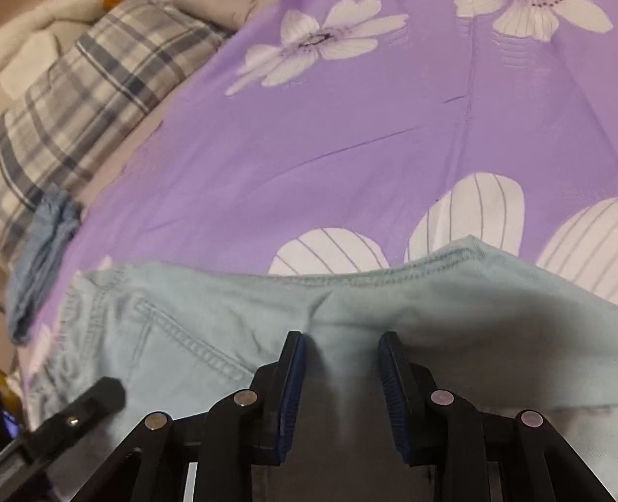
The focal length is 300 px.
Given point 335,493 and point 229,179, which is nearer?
point 335,493

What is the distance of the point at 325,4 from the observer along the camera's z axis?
0.38 m

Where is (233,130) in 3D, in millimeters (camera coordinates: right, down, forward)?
(-74, -116, 271)

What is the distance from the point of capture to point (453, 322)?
0.318 ft

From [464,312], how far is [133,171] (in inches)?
15.74

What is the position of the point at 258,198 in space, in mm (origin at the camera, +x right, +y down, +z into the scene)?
(-33, -34, 194)

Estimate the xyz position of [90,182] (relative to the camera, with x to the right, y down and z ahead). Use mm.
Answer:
(-413, -132, 451)

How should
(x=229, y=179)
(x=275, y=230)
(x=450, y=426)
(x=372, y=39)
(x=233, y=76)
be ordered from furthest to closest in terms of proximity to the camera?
(x=233, y=76) → (x=372, y=39) → (x=229, y=179) → (x=275, y=230) → (x=450, y=426)

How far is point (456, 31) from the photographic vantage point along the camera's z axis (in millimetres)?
241

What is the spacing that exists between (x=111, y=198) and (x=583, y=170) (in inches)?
18.01

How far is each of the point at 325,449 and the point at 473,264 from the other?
8.8 centimetres

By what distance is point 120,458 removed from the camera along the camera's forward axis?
0.170 ft

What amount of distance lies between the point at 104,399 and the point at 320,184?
177mm

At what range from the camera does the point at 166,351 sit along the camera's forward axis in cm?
13.3

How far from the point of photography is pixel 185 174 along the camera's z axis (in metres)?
0.26

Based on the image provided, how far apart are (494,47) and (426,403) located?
1.010ft

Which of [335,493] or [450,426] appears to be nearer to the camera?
[450,426]

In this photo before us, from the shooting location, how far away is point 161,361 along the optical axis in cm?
13.1

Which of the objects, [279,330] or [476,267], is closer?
[476,267]

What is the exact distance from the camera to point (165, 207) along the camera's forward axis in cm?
24.3

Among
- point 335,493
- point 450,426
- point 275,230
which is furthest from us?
point 275,230

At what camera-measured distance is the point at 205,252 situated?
0.19m

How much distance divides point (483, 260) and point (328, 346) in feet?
0.23
